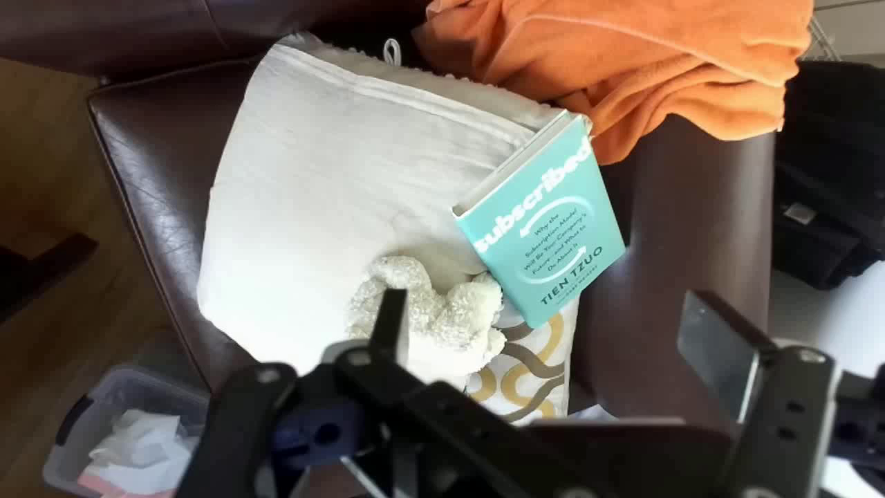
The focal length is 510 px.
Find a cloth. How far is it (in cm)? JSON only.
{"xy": [634, 61], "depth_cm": 54.8}
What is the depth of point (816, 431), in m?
0.08
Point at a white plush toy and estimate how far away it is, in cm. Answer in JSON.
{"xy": [456, 341], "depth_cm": 49.4}
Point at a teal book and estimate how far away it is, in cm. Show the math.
Location: (533, 216)
Edges: (489, 269), (601, 178)
Span in pixels = √((601 - 489)² + (269 - 178)²) = 144 px
Actual span ≈ 15.9 cm
Distance from the camera = focal length · actual span / span in pixels = 510 · 15.9 / 144 = 56.3 cm
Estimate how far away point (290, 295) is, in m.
0.63
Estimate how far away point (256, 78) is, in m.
0.68
